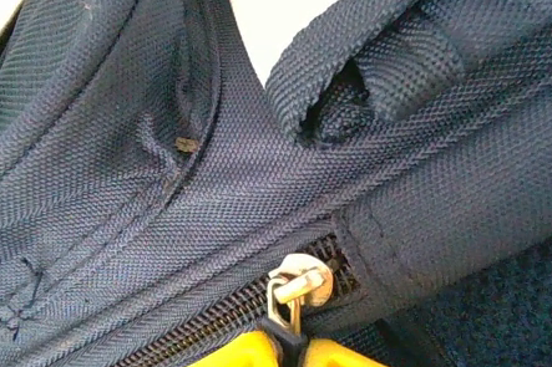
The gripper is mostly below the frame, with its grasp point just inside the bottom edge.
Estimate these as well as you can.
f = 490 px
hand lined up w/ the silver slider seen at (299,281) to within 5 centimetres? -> yep
